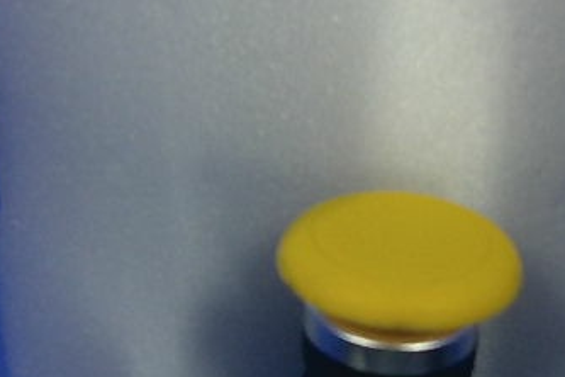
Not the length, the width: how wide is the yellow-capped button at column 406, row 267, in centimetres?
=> Something like 3.8 cm.
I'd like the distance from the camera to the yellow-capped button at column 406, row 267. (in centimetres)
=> Looks like 12.4 cm.
